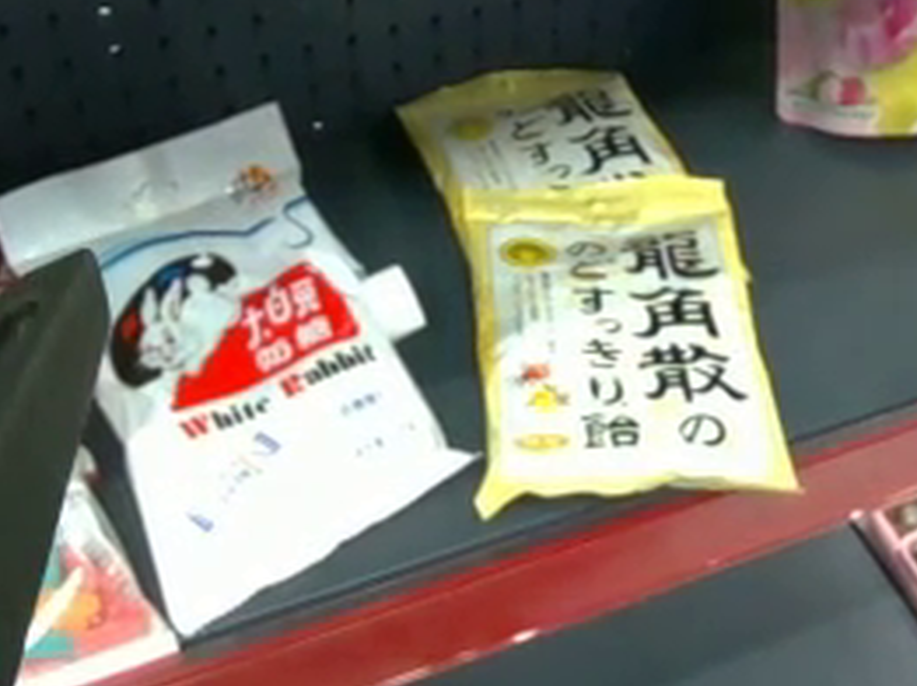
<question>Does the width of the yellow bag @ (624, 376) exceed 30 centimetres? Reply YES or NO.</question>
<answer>NO</answer>
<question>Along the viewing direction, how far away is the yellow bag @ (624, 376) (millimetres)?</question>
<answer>Roughly 494 millimetres</answer>
